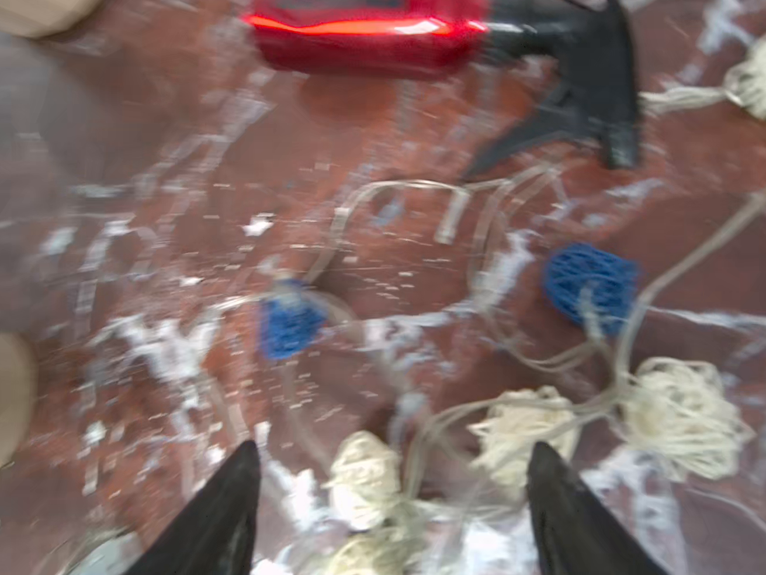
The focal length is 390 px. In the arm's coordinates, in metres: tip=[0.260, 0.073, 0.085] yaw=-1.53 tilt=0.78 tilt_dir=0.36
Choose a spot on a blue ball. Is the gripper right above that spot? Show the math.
Blue ball: pixel (581, 265)
Going straight down, the gripper lands at: (450, 410)
Offset right in the picture ≈ 0.056 m
Offset up in the picture ≈ 0.055 m
Picture right, in the arm's axes = (cos(yaw), sin(yaw)) = (cos(-1.53), sin(-1.53)) = (0.041, -0.999)
Picture up, in the arm's axes = (-sin(yaw), cos(yaw)) = (0.999, 0.041)
Move = offset right × picture right + offset up × picture up = 0.056 × (0.041, -0.999) + 0.055 × (0.999, 0.041) = (0.057, -0.054) m
New position = tip + move = (0.260, 0.073) + (0.057, -0.054) = (0.317, 0.019) m
Distance to move = √(0.057² + (-0.054)²) = 0.079 m
Lined up (within 0.02 m)? 0.079 ≥ 0.02, so no
